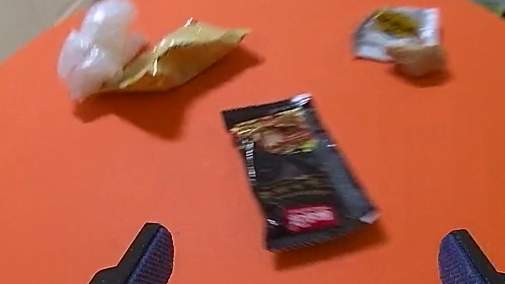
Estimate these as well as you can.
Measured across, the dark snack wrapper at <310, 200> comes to 0.052 metres.
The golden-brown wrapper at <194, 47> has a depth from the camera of 0.270 metres.
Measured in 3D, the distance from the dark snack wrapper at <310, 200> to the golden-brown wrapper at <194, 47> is 0.138 metres.
